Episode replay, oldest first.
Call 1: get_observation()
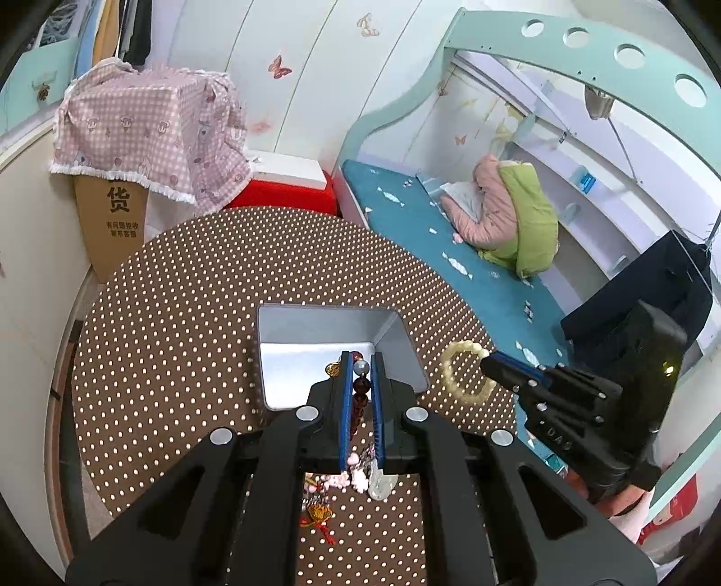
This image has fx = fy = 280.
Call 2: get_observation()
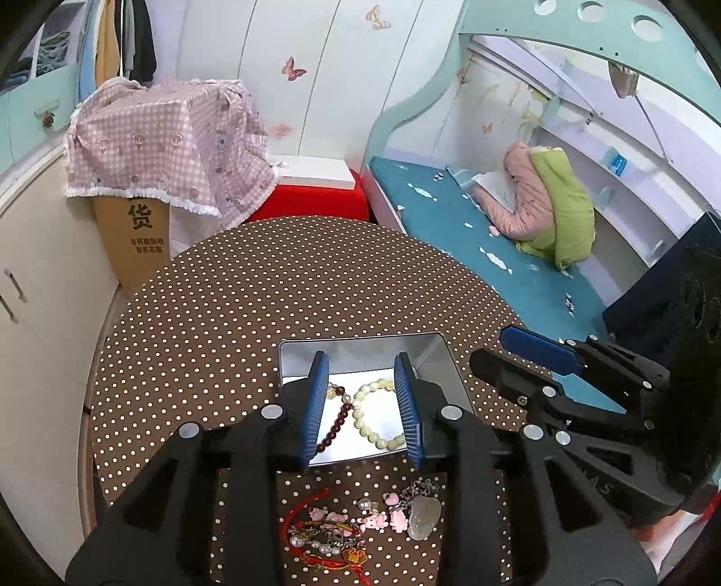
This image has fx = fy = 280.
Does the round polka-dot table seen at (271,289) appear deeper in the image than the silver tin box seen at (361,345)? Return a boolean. true
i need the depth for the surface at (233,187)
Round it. around 108 cm
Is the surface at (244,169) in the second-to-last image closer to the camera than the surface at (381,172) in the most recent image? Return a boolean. true
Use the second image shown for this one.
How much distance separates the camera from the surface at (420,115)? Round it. around 133 cm
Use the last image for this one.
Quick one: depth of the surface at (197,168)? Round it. around 62 cm
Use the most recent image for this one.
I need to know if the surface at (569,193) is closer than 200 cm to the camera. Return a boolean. true
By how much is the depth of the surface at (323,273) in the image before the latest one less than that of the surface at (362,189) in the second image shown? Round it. 112 cm
